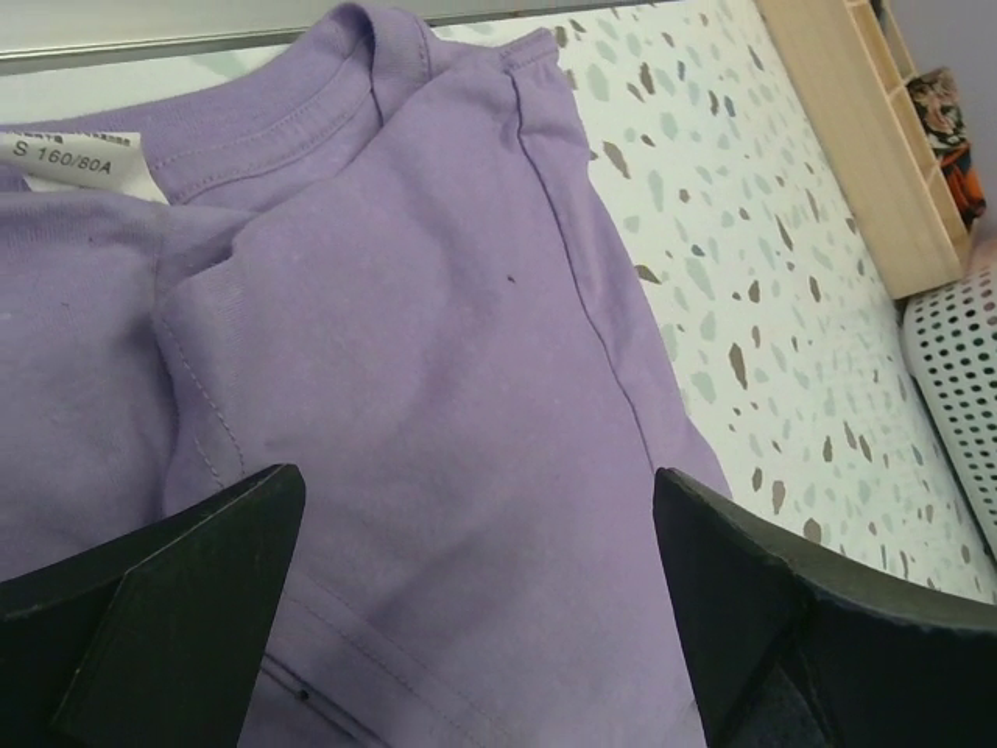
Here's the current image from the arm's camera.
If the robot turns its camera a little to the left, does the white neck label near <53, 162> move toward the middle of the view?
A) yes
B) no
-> A)
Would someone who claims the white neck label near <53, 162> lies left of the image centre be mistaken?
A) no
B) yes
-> A)
